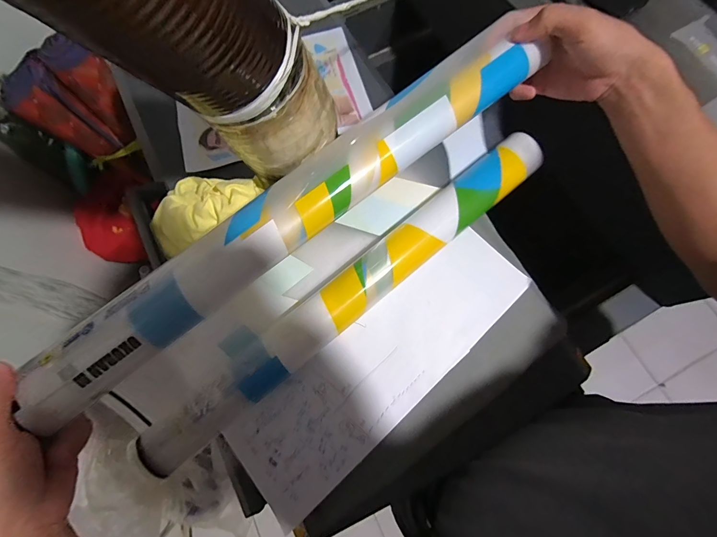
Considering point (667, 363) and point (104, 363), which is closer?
point (104, 363)

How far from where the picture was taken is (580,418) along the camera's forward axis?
13.39 inches

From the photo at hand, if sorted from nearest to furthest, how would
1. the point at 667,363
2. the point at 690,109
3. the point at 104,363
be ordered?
the point at 104,363
the point at 690,109
the point at 667,363

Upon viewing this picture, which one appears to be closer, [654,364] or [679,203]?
[679,203]

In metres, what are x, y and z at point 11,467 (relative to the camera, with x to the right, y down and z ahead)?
(-0.249, 0.143, 0.240)

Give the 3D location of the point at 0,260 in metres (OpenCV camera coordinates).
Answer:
(-0.872, -0.020, 0.814)

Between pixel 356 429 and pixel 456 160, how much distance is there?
380 millimetres

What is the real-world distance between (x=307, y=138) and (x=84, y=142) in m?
0.906

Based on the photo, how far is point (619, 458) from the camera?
25.4 centimetres

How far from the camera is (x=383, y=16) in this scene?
2.524 ft

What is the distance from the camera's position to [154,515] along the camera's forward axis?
3.126 feet

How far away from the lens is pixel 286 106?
0.964 feet

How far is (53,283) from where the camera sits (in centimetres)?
92.4

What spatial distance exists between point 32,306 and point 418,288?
1009mm

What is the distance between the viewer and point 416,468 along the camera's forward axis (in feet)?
1.253

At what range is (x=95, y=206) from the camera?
1051 millimetres

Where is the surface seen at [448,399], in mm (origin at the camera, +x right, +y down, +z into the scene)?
(106, 154, 392)

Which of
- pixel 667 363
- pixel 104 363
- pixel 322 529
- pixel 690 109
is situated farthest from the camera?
pixel 667 363

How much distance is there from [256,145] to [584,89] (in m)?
0.347

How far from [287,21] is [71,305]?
1060 millimetres

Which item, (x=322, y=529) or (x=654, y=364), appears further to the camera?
(x=654, y=364)

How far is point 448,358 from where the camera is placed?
15.93 inches

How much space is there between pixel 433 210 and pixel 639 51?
0.246 meters
